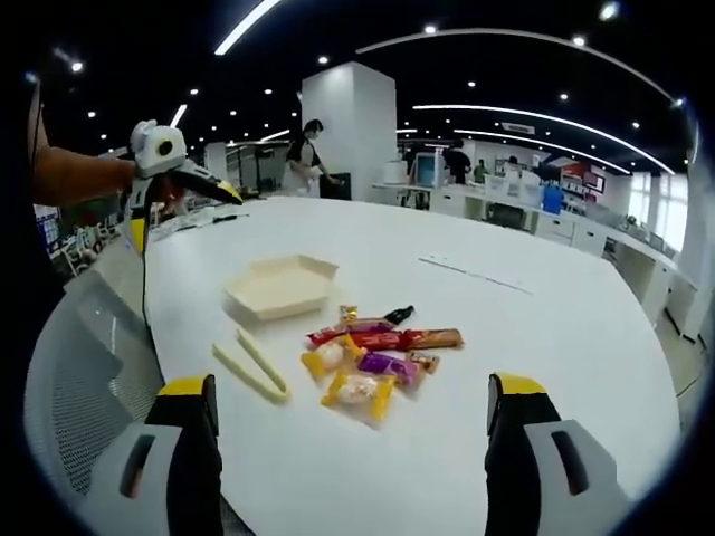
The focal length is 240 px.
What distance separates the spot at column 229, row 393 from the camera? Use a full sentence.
The camera sees the spot at column 229, row 393 at a depth of 22.4 centimeters.
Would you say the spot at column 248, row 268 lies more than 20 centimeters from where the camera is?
yes
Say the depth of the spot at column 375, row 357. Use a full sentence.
Relative to the camera, the spot at column 375, row 357 sits at a depth of 25.8 centimeters.
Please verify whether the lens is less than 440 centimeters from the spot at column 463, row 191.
yes
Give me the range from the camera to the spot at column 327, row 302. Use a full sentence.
The spot at column 327, row 302 lies at roughly 40.9 centimeters from the camera.
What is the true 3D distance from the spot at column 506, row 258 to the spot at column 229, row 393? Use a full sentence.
Measured in 3D, the distance from the spot at column 506, row 258 to the spot at column 229, row 393 is 70.9 centimeters.
